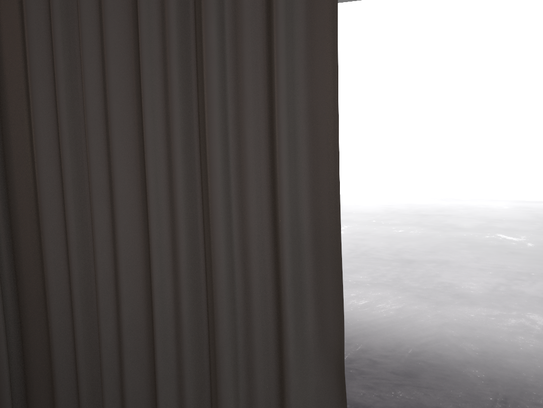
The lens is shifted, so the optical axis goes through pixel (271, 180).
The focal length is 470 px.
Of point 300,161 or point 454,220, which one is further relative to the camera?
point 454,220

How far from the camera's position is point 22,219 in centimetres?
87

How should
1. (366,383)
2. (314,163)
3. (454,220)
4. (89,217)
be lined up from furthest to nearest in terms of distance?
(454,220)
(366,383)
(89,217)
(314,163)

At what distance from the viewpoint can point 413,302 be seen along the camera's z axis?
2807 mm

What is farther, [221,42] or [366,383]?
[366,383]

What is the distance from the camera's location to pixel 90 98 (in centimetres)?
75

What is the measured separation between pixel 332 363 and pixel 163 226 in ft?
1.08

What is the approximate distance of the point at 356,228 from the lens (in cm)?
497

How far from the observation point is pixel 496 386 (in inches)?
74.0

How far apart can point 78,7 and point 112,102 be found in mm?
157

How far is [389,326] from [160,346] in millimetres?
1953

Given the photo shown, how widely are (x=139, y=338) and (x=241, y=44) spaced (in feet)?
1.66

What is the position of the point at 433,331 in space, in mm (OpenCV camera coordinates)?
(829, 769, 2403)

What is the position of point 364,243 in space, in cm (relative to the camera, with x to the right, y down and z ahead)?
(85, 57, 431)

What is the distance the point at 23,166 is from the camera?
0.86 m

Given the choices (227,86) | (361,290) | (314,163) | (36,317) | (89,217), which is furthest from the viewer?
(361,290)

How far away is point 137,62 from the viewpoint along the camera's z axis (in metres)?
0.73

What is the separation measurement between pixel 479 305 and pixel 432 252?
1.21 metres

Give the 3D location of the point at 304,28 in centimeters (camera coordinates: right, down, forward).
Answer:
(4, -20, 62)

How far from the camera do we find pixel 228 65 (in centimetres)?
68

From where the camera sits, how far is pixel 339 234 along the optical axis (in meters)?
0.62

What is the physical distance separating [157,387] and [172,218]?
0.28 m

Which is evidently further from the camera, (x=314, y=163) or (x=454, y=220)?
(x=454, y=220)
